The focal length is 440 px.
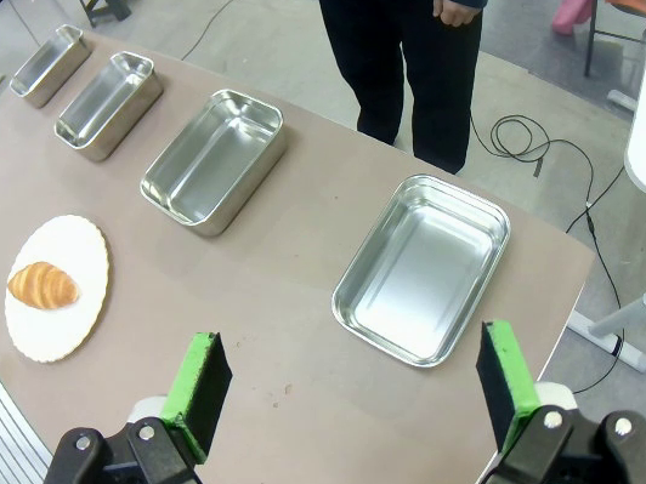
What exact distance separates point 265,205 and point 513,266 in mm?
302

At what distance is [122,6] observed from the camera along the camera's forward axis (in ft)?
7.247

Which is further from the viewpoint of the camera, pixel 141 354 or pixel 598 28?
pixel 598 28

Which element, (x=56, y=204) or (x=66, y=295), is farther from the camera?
(x=56, y=204)

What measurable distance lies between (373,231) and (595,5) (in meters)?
1.659

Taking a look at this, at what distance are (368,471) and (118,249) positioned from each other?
1.404 feet

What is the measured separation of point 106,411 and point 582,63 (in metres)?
2.037

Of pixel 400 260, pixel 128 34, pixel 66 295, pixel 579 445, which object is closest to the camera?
pixel 579 445

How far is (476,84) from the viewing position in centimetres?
162.1

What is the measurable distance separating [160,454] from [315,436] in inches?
14.67

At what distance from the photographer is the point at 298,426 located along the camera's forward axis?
431 mm

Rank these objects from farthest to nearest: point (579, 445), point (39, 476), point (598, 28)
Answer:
point (598, 28)
point (39, 476)
point (579, 445)

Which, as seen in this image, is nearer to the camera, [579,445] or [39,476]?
[579,445]

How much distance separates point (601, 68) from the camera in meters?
1.539

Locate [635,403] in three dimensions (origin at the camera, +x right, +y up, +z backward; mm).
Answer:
(954, -498, -1035)

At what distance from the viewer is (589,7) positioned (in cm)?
138.3

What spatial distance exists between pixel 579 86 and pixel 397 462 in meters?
1.739

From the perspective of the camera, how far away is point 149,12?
2270 mm

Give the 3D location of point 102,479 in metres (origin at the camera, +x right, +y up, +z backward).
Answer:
(-0.054, -0.057, -0.086)

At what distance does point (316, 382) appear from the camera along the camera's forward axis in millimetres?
446

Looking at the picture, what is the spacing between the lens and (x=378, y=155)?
1.751 feet

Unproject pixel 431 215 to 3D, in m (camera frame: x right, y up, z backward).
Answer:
(0.123, 0.030, -0.487)

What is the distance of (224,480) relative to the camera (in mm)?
421
